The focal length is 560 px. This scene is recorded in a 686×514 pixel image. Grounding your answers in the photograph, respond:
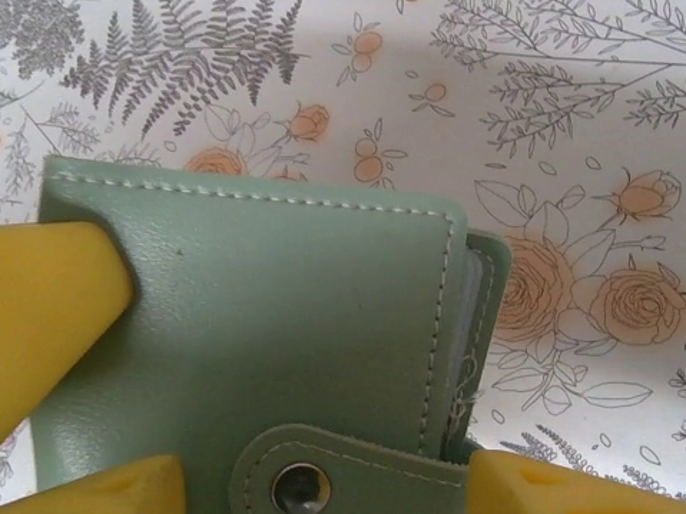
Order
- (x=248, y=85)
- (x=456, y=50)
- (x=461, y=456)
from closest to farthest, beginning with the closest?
1. (x=461, y=456)
2. (x=456, y=50)
3. (x=248, y=85)

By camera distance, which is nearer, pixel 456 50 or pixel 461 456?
pixel 461 456

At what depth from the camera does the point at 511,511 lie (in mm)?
75

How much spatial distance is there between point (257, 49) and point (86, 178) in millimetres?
208

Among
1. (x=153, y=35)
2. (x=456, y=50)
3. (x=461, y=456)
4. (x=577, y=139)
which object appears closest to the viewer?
(x=461, y=456)

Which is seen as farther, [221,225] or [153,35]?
[153,35]

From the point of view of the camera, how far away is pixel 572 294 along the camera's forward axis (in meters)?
0.201

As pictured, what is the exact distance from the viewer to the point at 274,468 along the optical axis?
0.092 meters

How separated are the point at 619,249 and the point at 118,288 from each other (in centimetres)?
17.3

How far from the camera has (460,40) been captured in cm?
23.9

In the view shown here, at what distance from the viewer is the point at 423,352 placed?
94mm

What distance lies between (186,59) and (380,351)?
0.250 meters

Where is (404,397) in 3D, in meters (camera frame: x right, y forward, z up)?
(0.010, 0.094, -0.024)

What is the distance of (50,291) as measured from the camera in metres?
0.081

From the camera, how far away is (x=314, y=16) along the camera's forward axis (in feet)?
0.884

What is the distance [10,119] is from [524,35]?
0.980 feet

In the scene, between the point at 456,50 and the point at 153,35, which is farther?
the point at 153,35

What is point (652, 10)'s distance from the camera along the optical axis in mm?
214

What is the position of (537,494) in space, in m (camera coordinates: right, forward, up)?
(0.026, 0.074, -0.031)

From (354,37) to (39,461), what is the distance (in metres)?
0.221

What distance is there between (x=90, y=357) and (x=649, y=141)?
0.197m

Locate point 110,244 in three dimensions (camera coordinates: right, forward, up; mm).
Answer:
(-39, 91, 2)

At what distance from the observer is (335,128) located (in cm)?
25.1
